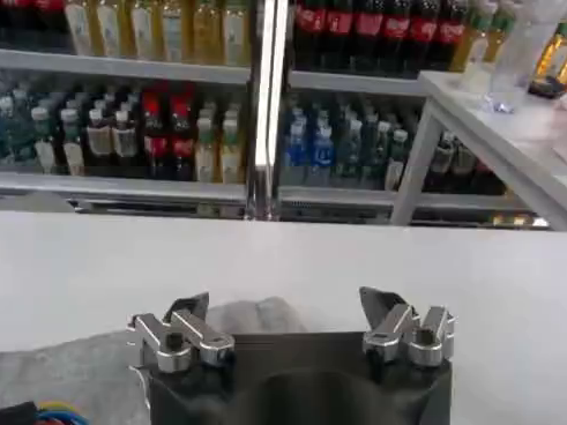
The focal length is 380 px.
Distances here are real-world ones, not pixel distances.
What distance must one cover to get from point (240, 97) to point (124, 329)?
1.055m

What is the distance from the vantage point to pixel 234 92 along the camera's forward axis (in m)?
1.186

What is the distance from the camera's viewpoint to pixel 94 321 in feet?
0.725

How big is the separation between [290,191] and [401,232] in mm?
801

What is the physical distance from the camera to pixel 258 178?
40.69 inches

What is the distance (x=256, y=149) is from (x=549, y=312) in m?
0.787

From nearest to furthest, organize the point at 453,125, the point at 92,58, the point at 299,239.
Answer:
the point at 299,239 → the point at 453,125 → the point at 92,58

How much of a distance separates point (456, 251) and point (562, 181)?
24.4 centimetres

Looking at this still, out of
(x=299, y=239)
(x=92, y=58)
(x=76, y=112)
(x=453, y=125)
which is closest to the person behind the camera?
(x=299, y=239)

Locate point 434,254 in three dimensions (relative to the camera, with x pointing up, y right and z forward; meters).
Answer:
(-0.034, 0.122, 0.308)

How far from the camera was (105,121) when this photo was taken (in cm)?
101.6

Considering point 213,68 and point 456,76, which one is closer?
point 456,76

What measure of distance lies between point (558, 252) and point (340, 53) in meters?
0.786

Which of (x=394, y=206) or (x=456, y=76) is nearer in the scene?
(x=456, y=76)

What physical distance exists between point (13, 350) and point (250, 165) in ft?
2.771

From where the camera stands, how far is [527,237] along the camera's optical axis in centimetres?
34.4

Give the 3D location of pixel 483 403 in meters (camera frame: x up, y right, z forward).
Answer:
(-0.104, 0.109, 0.205)

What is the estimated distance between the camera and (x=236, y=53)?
3.090 feet

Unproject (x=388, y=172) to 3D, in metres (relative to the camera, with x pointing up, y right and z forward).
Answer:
(0.117, 0.308, 1.128)

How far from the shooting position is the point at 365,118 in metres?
1.115

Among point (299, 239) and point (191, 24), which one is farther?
point (191, 24)

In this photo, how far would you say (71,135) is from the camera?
3.362 feet

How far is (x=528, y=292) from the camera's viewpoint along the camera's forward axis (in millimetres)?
283
